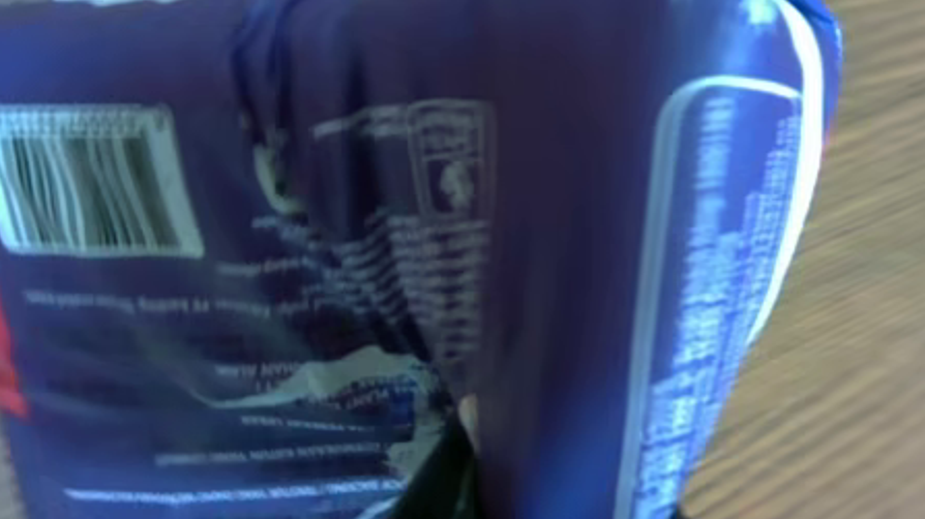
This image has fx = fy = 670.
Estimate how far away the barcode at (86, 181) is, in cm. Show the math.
Actual span ≈ 2.8 cm
Edges: (86, 106), (86, 255)
Span in the image = 255 - 106 = 149 px
Depth = focal length × actual span / span in the image = 670 × 2.8 / 149 = 12.6 cm
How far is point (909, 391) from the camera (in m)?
0.241
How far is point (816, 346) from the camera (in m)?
0.220
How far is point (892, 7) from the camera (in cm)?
20.5
